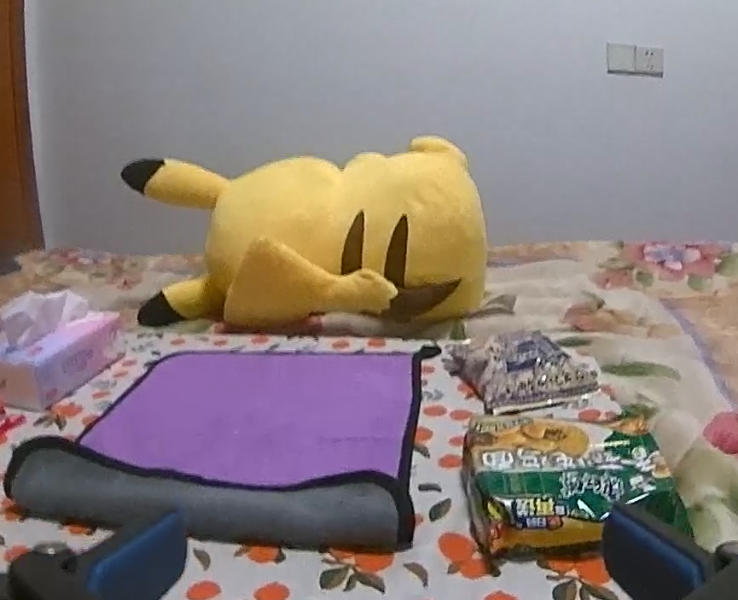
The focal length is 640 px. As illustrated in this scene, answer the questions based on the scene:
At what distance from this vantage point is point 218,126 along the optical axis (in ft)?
6.29

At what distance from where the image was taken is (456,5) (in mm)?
1697

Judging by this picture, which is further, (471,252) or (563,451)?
(471,252)

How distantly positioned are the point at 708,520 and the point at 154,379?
539 mm

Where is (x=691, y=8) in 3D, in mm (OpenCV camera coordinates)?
(935, -892, 1562)

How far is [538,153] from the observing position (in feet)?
5.84

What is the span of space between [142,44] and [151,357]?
1.55 metres

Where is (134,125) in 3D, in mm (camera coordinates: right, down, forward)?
(-781, -595, 1959)

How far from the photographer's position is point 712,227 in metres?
1.74

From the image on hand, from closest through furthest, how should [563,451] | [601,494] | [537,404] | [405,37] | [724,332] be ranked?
[601,494], [563,451], [537,404], [724,332], [405,37]

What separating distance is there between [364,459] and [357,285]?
0.32 m

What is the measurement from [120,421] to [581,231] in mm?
1574

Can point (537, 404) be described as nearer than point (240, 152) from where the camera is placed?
Yes

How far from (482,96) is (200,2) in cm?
93.2

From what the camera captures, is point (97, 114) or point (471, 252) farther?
point (97, 114)

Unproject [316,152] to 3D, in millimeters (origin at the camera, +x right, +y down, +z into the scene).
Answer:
(-162, -452, 1894)

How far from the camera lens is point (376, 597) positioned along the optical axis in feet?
1.07

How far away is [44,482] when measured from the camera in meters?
0.41

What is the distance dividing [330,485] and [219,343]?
0.38 metres

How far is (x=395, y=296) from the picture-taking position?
2.592 ft

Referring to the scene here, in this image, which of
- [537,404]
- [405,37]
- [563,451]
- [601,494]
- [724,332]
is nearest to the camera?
[601,494]

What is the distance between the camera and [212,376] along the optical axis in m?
0.64

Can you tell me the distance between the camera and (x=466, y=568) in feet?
1.17
